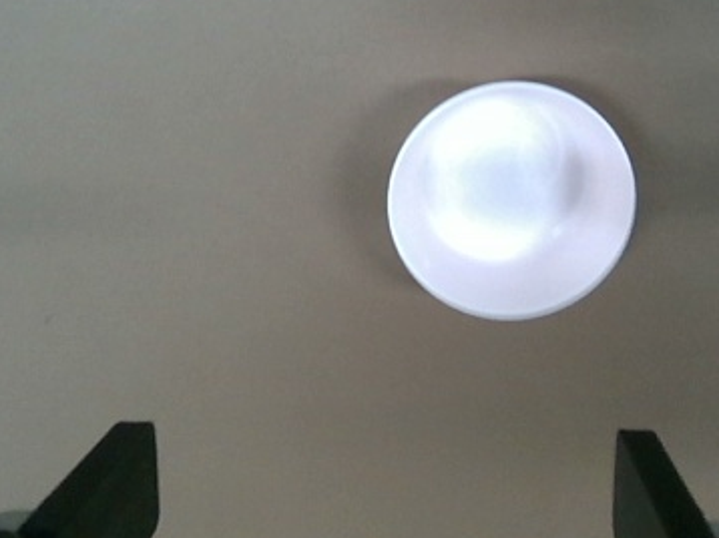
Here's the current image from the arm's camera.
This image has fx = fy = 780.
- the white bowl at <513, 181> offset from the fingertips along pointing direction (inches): 10
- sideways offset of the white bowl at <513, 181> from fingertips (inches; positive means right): +2
